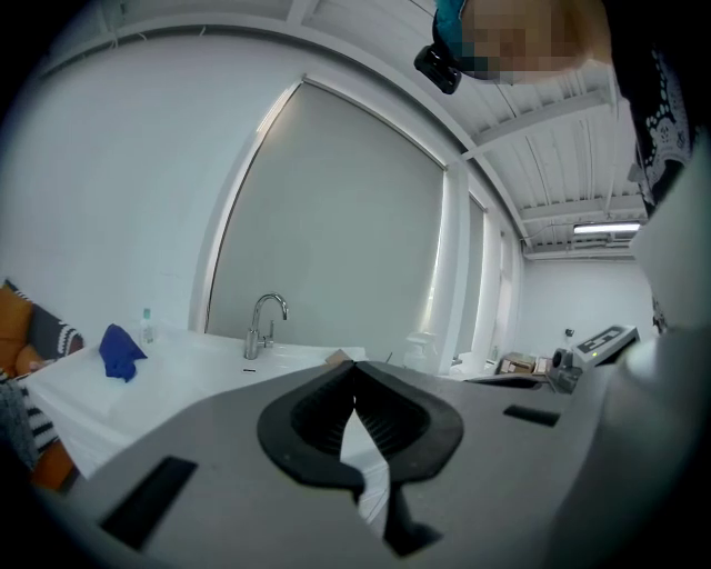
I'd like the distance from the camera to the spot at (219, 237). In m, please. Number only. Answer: 0.65
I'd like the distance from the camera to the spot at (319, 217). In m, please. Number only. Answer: 0.88
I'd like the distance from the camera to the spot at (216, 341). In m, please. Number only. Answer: 0.50
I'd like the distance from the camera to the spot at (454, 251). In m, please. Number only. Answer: 1.30
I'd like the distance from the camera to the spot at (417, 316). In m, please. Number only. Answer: 1.30
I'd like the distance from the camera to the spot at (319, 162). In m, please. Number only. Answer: 0.86
